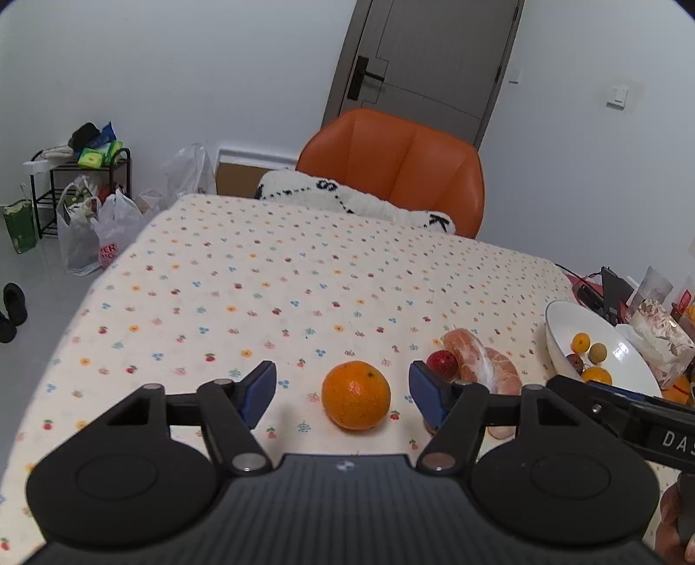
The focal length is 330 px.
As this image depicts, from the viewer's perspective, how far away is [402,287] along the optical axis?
0.343m

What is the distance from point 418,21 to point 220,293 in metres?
1.698

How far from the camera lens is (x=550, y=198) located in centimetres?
111.6

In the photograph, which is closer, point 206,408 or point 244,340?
point 206,408

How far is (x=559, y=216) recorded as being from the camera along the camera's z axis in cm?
106.7

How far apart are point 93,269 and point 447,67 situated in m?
2.043

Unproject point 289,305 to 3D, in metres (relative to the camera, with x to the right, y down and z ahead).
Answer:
(-0.046, 0.013, 0.272)

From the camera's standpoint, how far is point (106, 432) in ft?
0.188

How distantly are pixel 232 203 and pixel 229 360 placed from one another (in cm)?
28.0

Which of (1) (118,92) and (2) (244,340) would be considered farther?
(1) (118,92)

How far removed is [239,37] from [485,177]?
1460 millimetres

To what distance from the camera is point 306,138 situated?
1507mm

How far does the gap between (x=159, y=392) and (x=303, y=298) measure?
203mm

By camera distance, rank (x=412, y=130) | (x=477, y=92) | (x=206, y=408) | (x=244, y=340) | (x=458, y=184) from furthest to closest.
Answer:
(x=477, y=92)
(x=412, y=130)
(x=458, y=184)
(x=244, y=340)
(x=206, y=408)

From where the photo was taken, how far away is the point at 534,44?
108.4 centimetres

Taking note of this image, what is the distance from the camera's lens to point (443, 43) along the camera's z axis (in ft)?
4.104

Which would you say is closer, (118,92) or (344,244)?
(344,244)

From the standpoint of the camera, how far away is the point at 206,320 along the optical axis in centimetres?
23.1

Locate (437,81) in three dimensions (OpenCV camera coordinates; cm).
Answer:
(48.6, -108.9, 138.4)

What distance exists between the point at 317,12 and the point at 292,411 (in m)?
1.679

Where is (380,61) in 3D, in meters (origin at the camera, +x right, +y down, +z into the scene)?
(0.178, -1.128, 1.296)

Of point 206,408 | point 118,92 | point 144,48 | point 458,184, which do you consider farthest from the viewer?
point 118,92

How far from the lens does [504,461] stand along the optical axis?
55 mm
